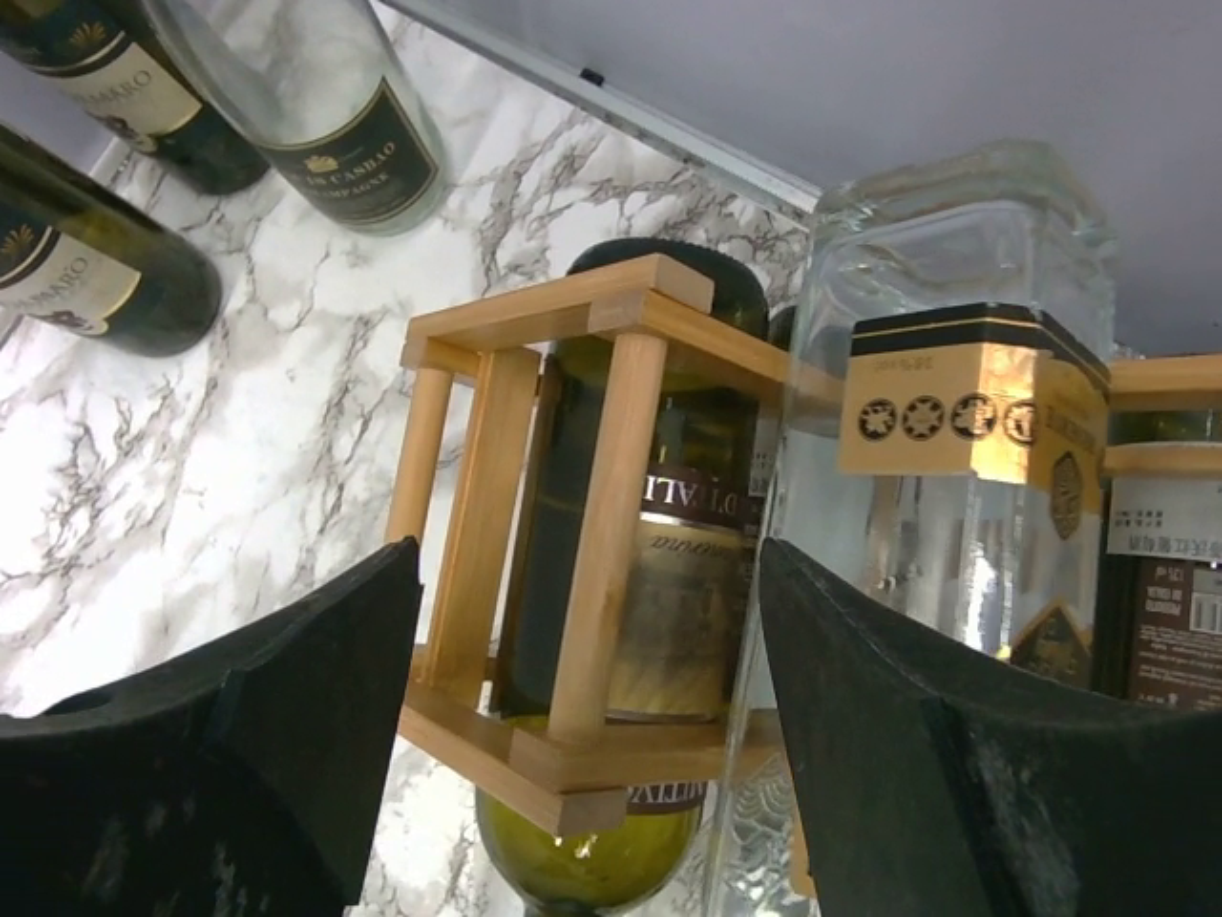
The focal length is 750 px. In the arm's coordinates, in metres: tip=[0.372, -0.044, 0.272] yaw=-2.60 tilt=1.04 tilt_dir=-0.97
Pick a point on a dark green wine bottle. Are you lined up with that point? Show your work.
Dark green wine bottle: pixel (676, 654)
Where the gripper would land if lowered straight down: (602, 565)
Gap right in the image ≈ 0.015 m
Gap up in the image ≈ -0.024 m
Image right, in the arm's axes = (cos(yaw), sin(yaw)) = (cos(-2.60), sin(-2.60)) = (-0.857, -0.516)
Image up, in the arm's axes = (-sin(yaw), cos(yaw)) = (0.516, -0.857)
Move = gap right * image right + gap up * image up = 0.015 * (-0.857, -0.516) + (-0.024) * (0.516, -0.857) = (-0.025, 0.013) m
New position = tip + move = (0.372, -0.044) + (-0.025, 0.013) = (0.347, -0.031) m
Distance to move = sqrt((-0.025)^2 + 0.013^2) = 0.028 m
Lined up (within 0.02 m)? 0.028 >= 0.02, so no
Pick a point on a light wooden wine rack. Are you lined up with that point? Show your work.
Light wooden wine rack: pixel (566, 774)
Where the gripper would land if lowered straight down: (602, 565)
Gap right in the image ≈ -0.007 m
Gap up in the image ≈ -0.045 m
Image right, in the arm's axes = (cos(yaw), sin(yaw)) = (cos(-2.60), sin(-2.60)) = (-0.857, -0.516)
Image up, in the arm's axes = (-sin(yaw), cos(yaw)) = (0.516, -0.857)
Move = gap right * image right + gap up * image up = -0.007 * (-0.857, -0.516) + (-0.045) * (0.516, -0.857) = (-0.017, 0.042) m
New position = tip + move = (0.372, -0.044) + (-0.017, 0.042) = (0.355, -0.002) m
Distance to move = sqrt((-0.017)^2 + 0.042^2) = 0.045 m
Lined up (within 0.02 m)? 0.045 >= 0.02, so no
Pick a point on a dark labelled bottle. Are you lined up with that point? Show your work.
Dark labelled bottle: pixel (90, 268)
Where the gripper would land if lowered straight down: (602, 565)
Gap right in the image ≈ -0.255 m
Gap up in the image ≈ 0.144 m
Image right, in the arm's axes = (cos(yaw), sin(yaw)) = (cos(-2.60), sin(-2.60)) = (-0.857, -0.516)
Image up, in the arm's axes = (-sin(yaw), cos(yaw)) = (0.516, -0.857)
Move = gap right * image right + gap up * image up = -0.255 * (-0.857, -0.516) + 0.144 * (0.516, -0.857) = (0.293, 0.008) m
New position = tip + move = (0.372, -0.044) + (0.293, 0.008) = (0.665, -0.036) m
Distance to move = sqrt(0.293^2 + 0.008^2) = 0.293 m
Lined up (within 0.02 m)? 0.293 >= 0.02, so no
